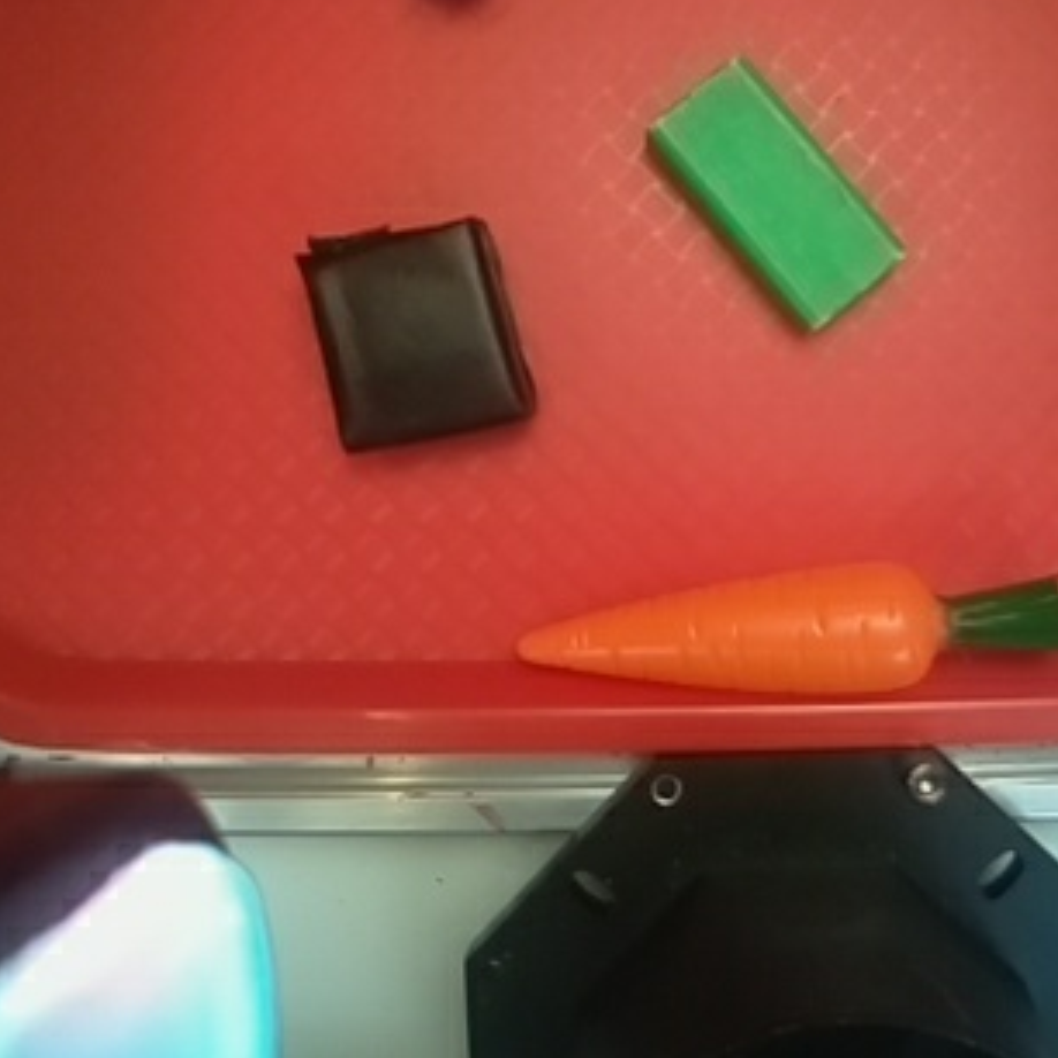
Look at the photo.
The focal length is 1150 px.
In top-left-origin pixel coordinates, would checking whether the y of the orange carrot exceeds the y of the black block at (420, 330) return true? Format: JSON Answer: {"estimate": "yes"}
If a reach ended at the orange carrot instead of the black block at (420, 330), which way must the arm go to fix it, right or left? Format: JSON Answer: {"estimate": "left"}
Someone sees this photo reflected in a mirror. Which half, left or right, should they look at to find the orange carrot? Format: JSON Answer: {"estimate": "left"}
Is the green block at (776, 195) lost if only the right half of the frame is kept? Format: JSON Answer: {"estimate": "no"}
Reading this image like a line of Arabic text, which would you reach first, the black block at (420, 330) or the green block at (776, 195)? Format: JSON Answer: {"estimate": "the green block"}
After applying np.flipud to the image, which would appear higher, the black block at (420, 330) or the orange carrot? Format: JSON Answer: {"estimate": "the orange carrot"}
